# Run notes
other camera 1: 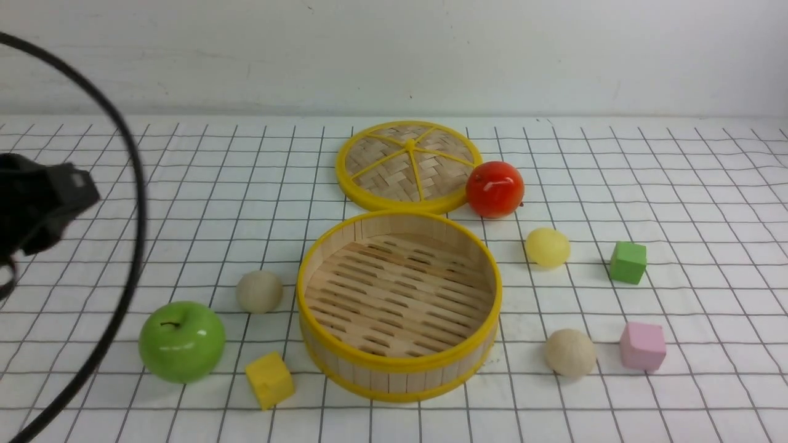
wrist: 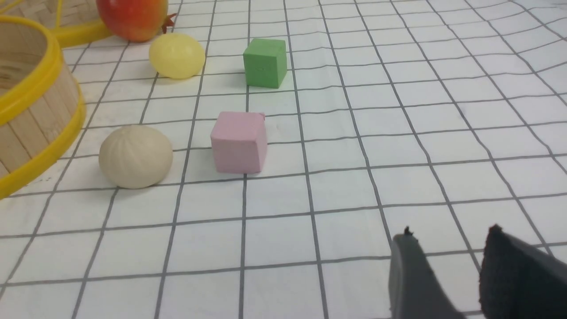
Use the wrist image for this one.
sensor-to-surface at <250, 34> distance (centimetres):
49
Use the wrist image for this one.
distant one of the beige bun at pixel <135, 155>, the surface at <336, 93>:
surface at <336, 93>
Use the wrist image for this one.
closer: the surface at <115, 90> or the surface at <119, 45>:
surface at <115, 90>
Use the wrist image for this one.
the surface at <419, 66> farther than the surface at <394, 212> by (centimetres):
14
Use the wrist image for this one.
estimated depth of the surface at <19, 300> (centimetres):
24
